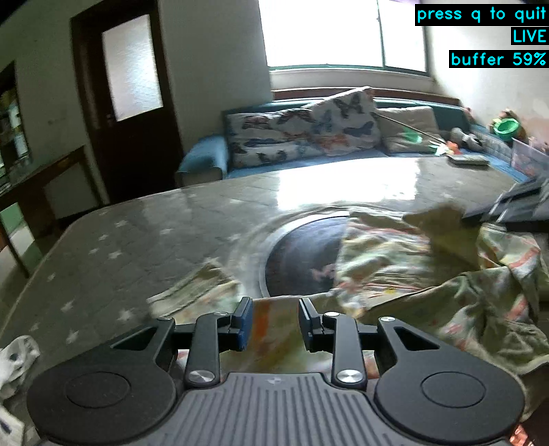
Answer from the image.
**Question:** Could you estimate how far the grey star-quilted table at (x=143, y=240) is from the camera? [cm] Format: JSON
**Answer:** {"result_cm": 38.1}

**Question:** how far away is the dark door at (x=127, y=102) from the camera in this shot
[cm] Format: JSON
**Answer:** {"result_cm": 179.2}

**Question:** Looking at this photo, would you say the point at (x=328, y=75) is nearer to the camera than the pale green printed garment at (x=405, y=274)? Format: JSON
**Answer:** {"result": false}

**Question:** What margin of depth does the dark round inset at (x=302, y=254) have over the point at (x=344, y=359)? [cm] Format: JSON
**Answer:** {"result_cm": 24.6}

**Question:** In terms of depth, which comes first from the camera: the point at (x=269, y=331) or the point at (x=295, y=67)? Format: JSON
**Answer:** {"result": "point at (x=269, y=331)"}

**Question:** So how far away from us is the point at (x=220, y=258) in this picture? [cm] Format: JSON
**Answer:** {"result_cm": 32.1}

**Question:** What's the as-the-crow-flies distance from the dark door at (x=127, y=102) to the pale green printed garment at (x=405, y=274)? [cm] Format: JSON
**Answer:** {"result_cm": 253.1}

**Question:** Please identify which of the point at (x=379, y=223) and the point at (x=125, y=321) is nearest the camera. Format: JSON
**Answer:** {"result": "point at (x=125, y=321)"}

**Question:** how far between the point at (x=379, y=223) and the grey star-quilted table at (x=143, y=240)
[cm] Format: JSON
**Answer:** {"result_cm": 37.1}

